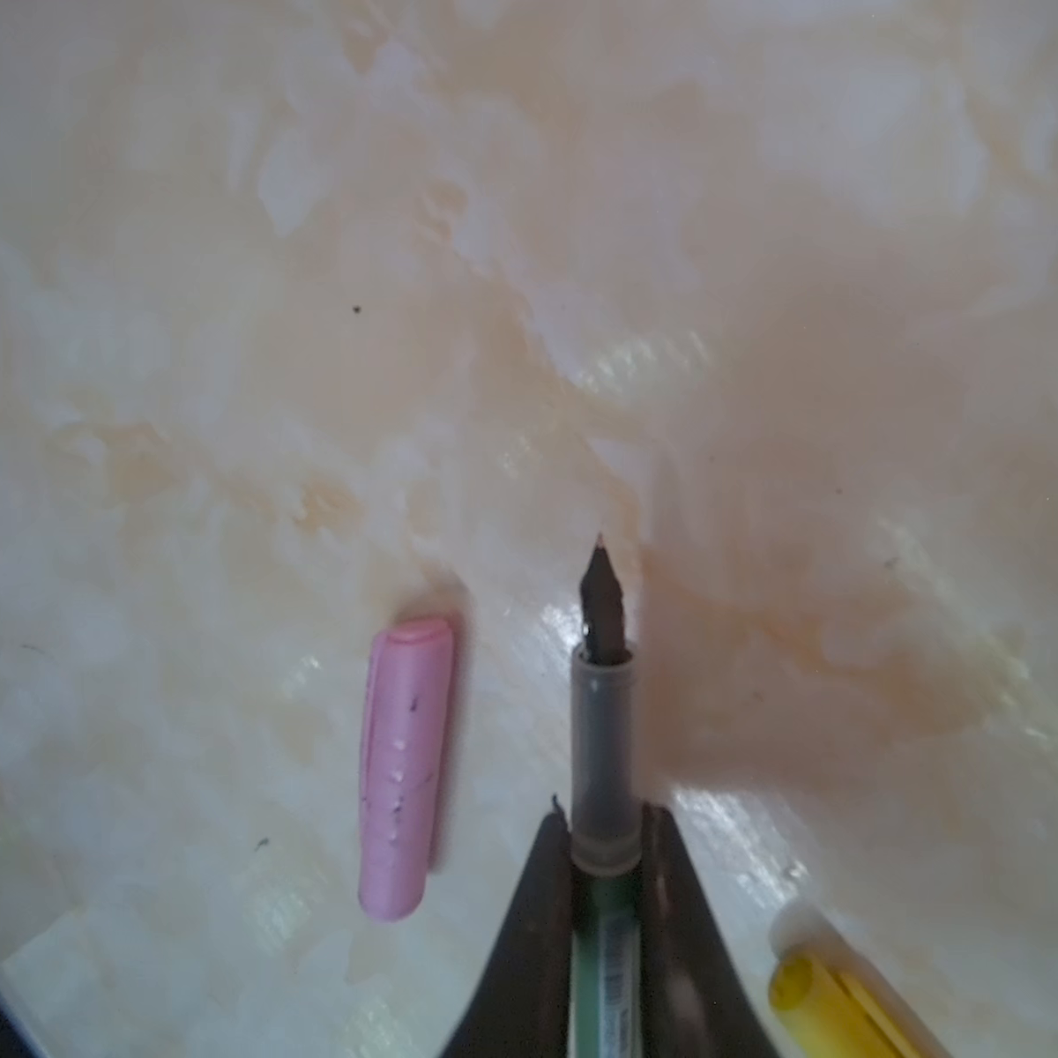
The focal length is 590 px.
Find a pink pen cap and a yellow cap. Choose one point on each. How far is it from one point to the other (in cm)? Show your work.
Pink pen cap: pixel (406, 778), depth ~ 10.9 cm
Yellow cap: pixel (830, 999), depth ~ 9.7 cm
Difference across the image ~ 7.9 cm
Depth difference = 10.9 - 9.7 = 1.2 cm
Distance = sqrt(difference across the image**2 + depth difference**2) = sqrt(7.9**2 + 1.2**2) = 8.0 cm
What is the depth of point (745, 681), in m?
0.099
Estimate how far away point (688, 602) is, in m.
0.099
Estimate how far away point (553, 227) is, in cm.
9.5
